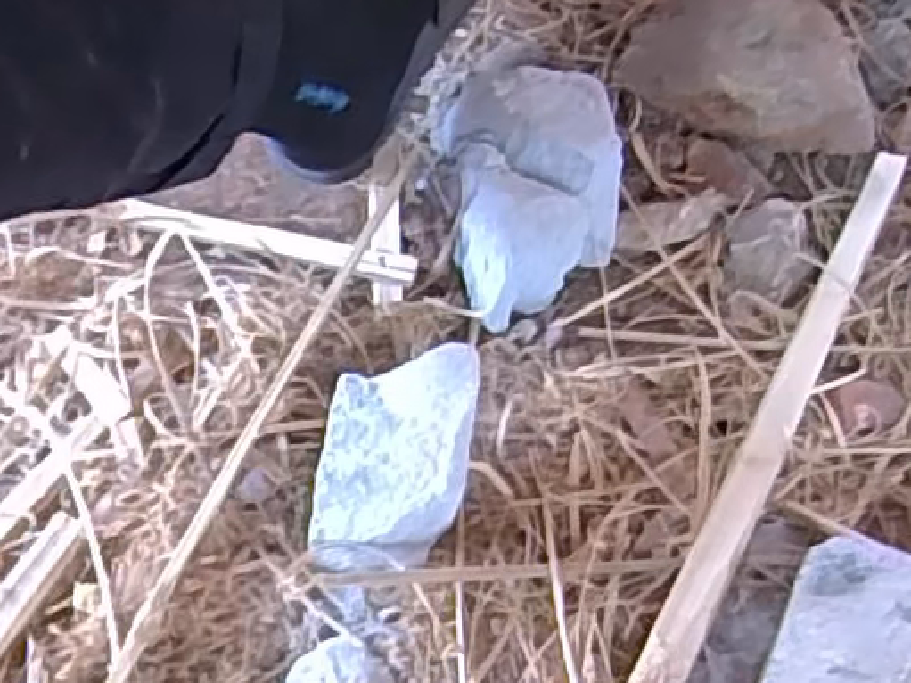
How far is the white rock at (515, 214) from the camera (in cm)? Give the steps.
Opposite edges: (500, 65), (500, 333)
Physical span ≈ 18.3 cm
Span in pixels = 333 - 65 = 268 px
Focal length ≈ 1120 px
Depth = focal length × physical span / span in pixels = 1120 × 18.3 / 268 = 76.5 cm
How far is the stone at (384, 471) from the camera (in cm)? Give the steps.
Opposite edges: (435, 347), (404, 569)
Physical span ≈ 11.6 cm
Span in pixels = √((435 - 404)² + (569 - 347)²) = 224 px
Depth = focal length × physical span / span in pixels = 1120 × 11.6 / 224 = 58.0 cm
